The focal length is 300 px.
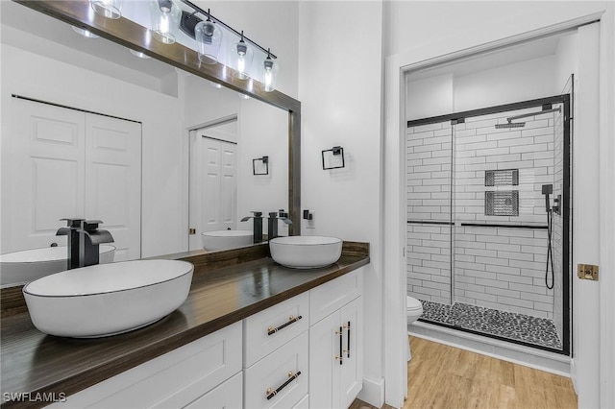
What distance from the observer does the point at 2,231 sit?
3.11ft

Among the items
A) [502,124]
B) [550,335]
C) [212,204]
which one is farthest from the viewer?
[502,124]

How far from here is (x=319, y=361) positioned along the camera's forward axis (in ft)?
4.67

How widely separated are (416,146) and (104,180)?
324cm

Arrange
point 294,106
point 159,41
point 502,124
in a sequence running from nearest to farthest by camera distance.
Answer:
point 159,41 → point 294,106 → point 502,124

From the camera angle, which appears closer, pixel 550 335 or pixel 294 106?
pixel 294 106

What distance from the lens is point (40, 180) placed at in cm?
103

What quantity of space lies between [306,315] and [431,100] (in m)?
3.13

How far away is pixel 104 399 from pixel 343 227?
59.7 inches

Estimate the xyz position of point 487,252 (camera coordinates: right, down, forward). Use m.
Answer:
(2.02, 0.53, 3.33)

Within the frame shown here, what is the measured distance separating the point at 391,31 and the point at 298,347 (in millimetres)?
1919

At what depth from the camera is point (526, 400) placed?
1862 mm

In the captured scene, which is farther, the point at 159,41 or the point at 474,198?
the point at 474,198

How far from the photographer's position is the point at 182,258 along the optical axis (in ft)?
4.76

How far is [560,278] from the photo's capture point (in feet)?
8.79

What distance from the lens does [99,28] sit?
113 centimetres

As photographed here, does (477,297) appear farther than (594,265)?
Yes

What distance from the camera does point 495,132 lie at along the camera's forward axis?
10.8 feet

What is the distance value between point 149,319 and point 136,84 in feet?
3.28

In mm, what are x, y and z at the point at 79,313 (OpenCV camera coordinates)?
(-553, 264, 718)

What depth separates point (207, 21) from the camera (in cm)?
147

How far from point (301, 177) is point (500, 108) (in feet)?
6.77

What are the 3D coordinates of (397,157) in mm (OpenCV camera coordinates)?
(557, -289, 1836)
